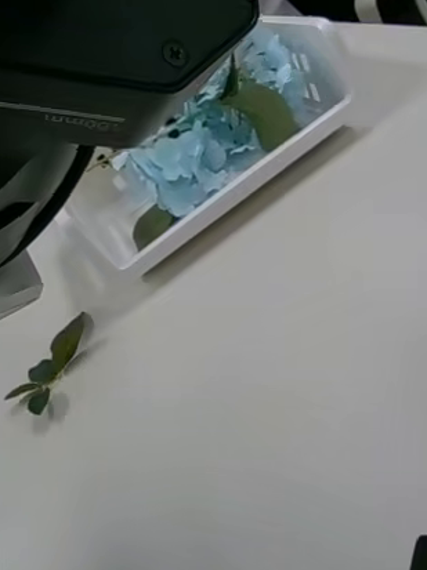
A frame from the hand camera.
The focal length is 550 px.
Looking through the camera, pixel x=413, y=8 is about 129.2 centimetres away.
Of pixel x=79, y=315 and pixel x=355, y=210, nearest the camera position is pixel x=355, y=210.
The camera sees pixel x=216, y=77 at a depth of 68.5 centimetres.
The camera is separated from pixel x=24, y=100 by 8.1 centimetres.
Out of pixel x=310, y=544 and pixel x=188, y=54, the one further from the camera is pixel x=310, y=544.
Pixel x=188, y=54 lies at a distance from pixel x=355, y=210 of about 47.2 centimetres.
